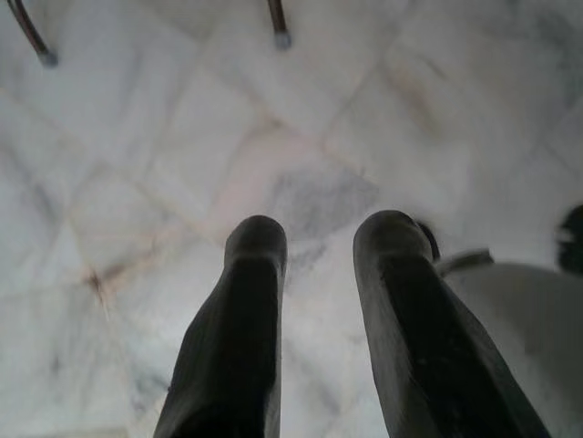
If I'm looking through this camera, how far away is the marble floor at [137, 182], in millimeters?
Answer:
652 mm
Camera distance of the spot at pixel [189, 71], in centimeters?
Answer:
61.6 cm
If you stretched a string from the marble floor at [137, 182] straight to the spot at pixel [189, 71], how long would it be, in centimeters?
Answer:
20.8 cm
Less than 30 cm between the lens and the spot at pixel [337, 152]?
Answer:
nope
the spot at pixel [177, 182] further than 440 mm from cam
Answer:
yep
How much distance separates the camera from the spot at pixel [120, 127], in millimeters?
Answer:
649 mm
